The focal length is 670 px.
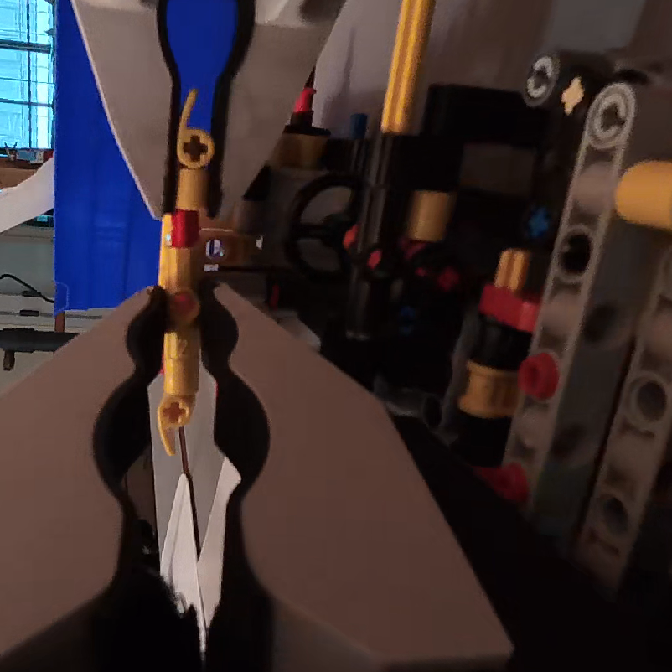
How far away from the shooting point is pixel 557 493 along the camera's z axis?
0.095m

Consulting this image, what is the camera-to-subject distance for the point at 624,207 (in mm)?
84

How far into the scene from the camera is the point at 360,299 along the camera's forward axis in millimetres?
120

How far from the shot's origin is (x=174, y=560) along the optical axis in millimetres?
499

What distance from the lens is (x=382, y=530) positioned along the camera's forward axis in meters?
0.081

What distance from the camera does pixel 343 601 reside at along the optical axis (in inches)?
2.80

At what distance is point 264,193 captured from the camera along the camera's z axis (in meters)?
0.165

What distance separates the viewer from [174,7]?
1.197 feet
